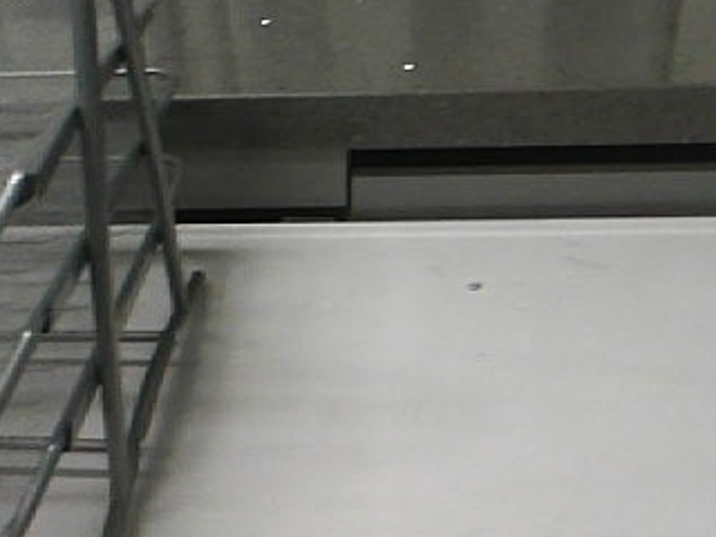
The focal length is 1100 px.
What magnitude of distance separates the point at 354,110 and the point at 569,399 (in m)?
0.245

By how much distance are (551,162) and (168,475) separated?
1.148 feet

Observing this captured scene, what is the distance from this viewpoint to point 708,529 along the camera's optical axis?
0.497m

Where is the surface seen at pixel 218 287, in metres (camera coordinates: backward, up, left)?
(-0.692, -0.012, 0.088)

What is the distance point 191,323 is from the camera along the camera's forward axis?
0.656 metres

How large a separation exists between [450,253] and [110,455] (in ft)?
0.986

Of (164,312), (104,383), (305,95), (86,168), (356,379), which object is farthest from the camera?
(305,95)

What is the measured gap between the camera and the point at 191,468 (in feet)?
1.767

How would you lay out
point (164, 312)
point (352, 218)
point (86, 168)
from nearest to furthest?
point (86, 168), point (164, 312), point (352, 218)

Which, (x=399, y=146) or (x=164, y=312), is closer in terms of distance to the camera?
(x=164, y=312)

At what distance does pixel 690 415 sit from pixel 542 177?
22.7 cm

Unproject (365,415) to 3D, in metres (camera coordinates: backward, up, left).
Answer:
(-0.576, -0.077, -0.004)

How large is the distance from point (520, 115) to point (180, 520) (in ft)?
1.158

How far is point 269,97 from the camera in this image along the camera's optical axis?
0.719 metres

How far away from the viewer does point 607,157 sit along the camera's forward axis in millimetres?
743

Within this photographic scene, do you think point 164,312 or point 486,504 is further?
point 164,312

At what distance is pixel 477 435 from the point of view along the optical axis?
55.9 centimetres

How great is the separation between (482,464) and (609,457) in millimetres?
61

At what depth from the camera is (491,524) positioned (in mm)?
501

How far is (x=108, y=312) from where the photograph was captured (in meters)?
0.482

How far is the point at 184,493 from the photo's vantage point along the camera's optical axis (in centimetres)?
52.2

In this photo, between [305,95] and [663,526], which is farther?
[305,95]

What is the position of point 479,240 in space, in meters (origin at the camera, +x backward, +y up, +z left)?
(-0.735, 0.018, -0.080)
